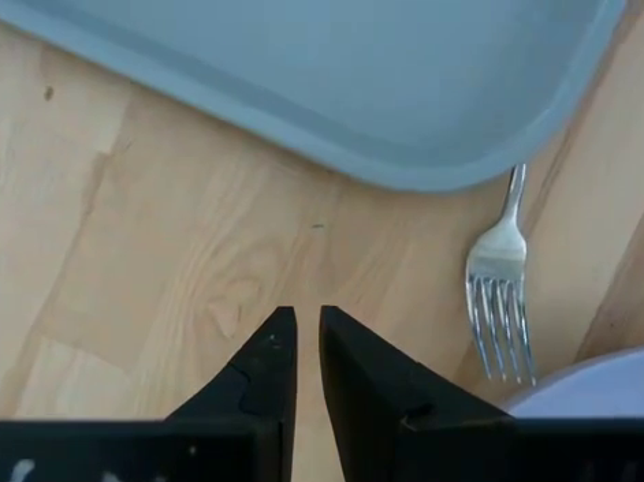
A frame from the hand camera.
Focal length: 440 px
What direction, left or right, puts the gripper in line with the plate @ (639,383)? right
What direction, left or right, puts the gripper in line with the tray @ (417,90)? right
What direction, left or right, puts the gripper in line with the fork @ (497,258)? right
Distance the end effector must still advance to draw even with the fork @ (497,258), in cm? About 9.0 cm.
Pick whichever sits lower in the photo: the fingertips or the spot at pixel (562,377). The spot at pixel (562,377) is lower in the photo.
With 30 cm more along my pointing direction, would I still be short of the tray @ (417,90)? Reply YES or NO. NO.
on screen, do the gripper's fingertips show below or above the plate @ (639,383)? The gripper's fingertips appear above the plate @ (639,383) in the picture.
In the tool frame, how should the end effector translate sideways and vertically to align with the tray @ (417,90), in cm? It's 5.6 cm right and 5.5 cm up in the gripper's frame.
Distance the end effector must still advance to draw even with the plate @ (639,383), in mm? 52 mm along the approach axis.
